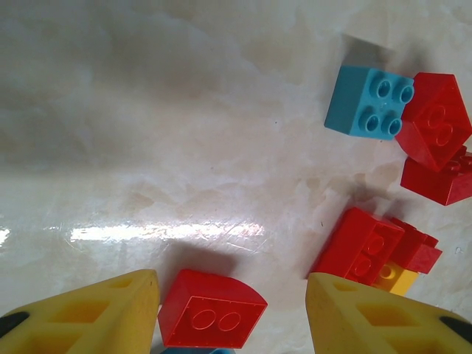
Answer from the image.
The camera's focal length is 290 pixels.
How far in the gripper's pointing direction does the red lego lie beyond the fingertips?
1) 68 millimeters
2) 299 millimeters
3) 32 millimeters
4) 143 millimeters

3)

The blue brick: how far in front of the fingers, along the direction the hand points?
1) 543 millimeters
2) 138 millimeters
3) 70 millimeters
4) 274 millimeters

3)

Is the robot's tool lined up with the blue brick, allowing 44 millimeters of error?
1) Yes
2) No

2)

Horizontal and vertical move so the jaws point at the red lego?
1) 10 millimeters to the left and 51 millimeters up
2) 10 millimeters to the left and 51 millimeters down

2)

